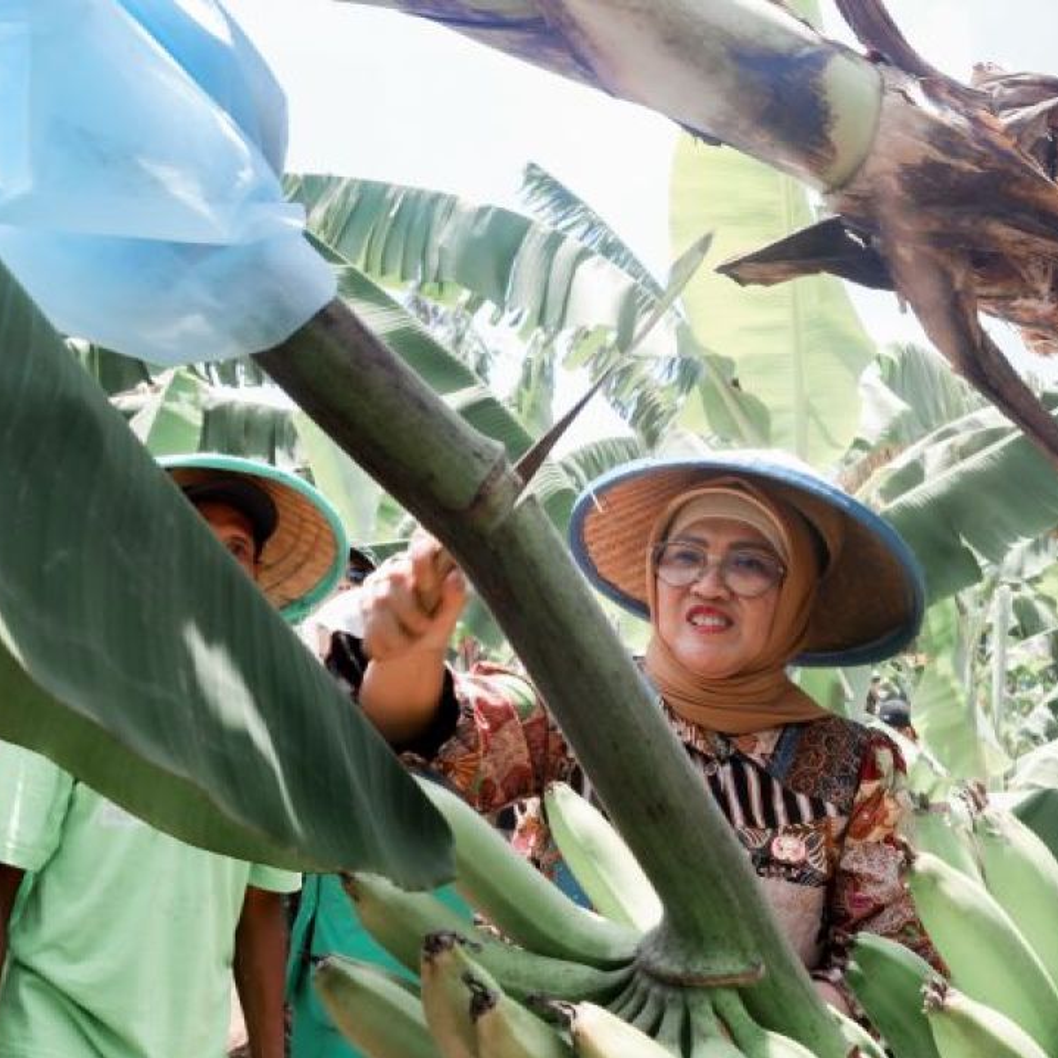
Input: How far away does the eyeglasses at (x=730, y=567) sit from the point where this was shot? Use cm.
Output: 225.7
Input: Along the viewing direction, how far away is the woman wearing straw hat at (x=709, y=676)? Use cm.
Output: 224.3
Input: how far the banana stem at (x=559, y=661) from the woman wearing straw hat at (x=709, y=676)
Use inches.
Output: 30.4
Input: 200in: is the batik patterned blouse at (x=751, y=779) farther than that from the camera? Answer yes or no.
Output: No.
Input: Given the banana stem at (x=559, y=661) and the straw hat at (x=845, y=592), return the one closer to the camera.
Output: banana stem
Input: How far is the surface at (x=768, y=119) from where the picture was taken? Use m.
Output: 1.835
